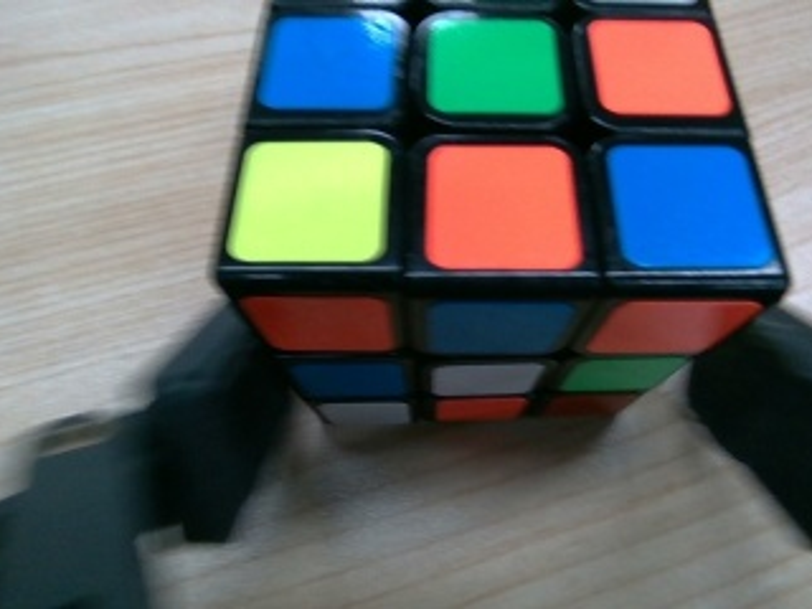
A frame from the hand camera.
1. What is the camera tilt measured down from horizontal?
66 degrees
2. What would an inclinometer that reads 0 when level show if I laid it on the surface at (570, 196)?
1 degree
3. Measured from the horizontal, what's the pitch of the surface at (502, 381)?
89 degrees
